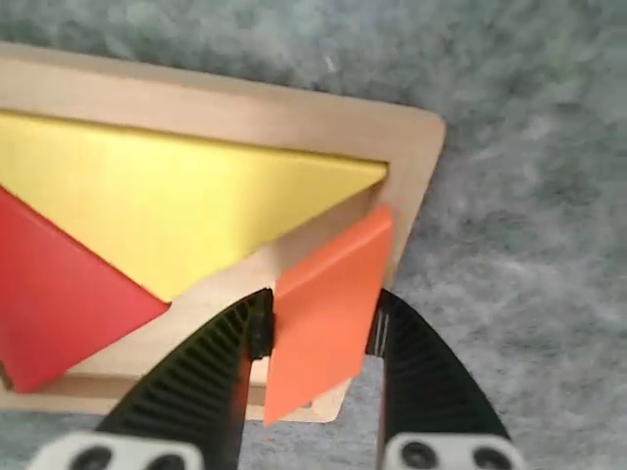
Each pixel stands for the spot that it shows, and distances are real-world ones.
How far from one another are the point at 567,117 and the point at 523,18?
2.5 cm

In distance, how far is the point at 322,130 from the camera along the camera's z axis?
0.294ft

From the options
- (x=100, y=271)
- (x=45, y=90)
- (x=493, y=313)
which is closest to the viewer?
(x=45, y=90)

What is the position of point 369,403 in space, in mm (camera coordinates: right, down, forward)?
(18, 66, 173)

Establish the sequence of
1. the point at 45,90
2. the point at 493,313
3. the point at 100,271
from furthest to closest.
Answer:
the point at 493,313
the point at 100,271
the point at 45,90

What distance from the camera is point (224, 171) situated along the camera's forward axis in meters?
0.09

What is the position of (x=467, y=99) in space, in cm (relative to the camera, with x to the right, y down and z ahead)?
(3.1, -2.9, 9.6)

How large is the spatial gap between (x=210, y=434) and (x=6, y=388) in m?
0.10

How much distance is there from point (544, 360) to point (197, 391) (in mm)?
122

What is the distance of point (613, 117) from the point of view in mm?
98

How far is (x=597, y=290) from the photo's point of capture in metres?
0.13

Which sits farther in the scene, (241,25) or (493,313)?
(493,313)

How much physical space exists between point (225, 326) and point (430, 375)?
0.05 meters

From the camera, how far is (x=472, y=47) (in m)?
0.09

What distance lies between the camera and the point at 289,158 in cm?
9.2

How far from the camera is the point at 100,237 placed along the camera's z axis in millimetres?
104

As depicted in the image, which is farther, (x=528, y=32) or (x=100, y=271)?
(x=100, y=271)

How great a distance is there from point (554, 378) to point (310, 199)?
122 mm

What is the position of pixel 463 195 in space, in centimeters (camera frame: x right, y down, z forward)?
(3.5, -1.0, 11.1)

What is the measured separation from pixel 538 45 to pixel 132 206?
0.302 ft

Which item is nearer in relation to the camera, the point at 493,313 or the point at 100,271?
the point at 100,271

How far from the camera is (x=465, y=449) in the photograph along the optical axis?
0.242 ft

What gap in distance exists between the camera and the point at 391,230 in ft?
0.32
